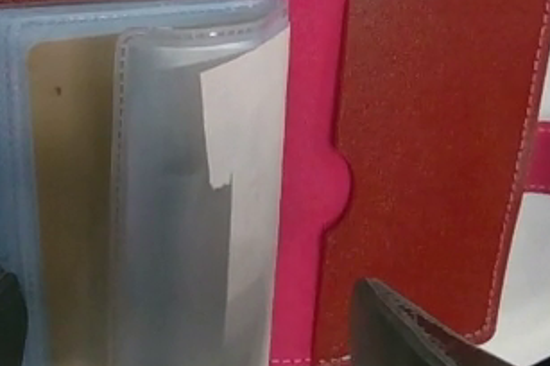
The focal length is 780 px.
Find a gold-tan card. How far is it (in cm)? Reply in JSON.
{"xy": [67, 61], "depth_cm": 13.2}
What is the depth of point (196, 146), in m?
0.133
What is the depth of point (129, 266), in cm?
14.2
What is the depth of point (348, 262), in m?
0.194
